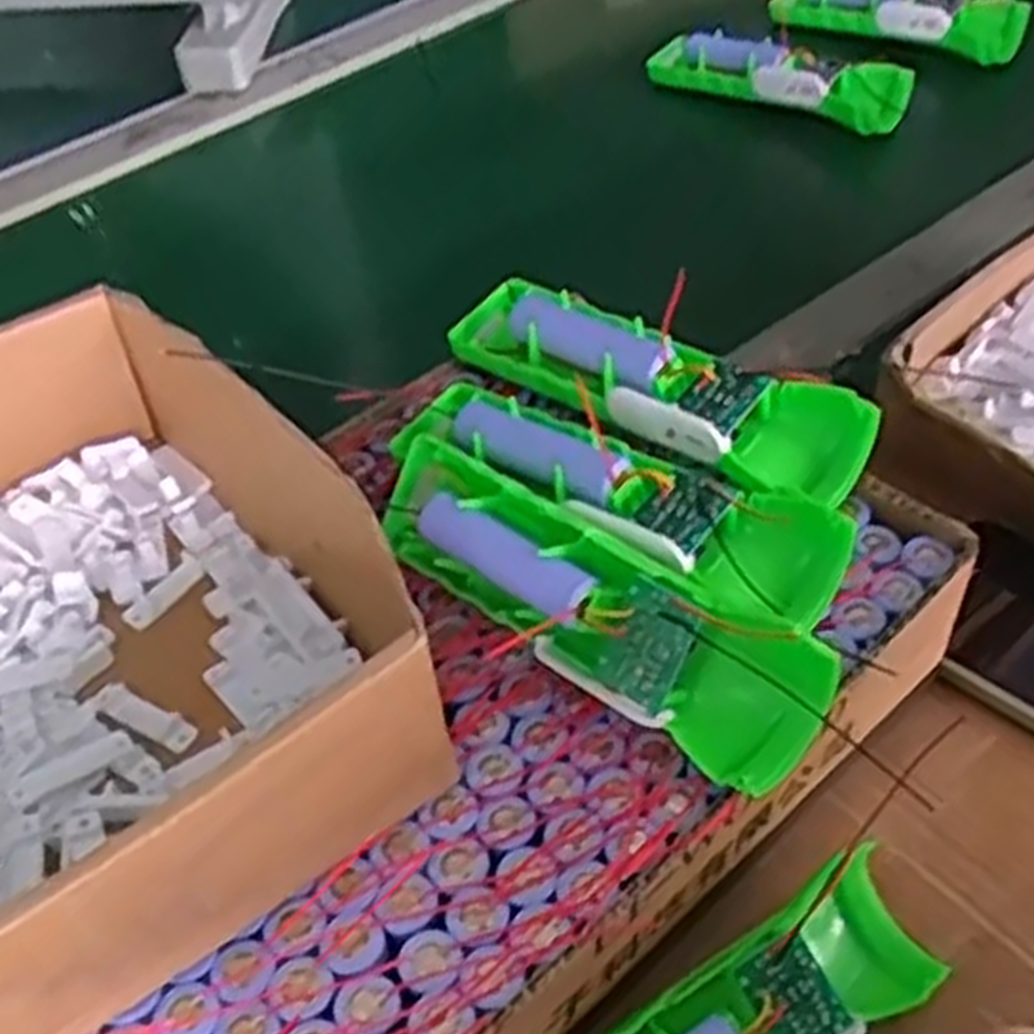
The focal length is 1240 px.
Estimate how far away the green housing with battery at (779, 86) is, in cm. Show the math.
Edge pixels: (652, 53), (908, 108)
True span ~ 16.2 cm
Span in the image = sqrt((908 - 652)**2 + (108 - 53)**2) = 262 px
Distance = focal length * true span / span in the image = 1240 * 16.2 / 262 = 76.7 cm
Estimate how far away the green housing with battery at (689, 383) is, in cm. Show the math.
Edge pixels: (458, 320), (866, 464)
True span ~ 16.0 cm
Span in the image = sqrt((866 - 458)**2 + (464 - 320)**2) = 433 px
Distance = focal length * true span / span in the image = 1240 * 16.0 / 433 = 45.8 cm
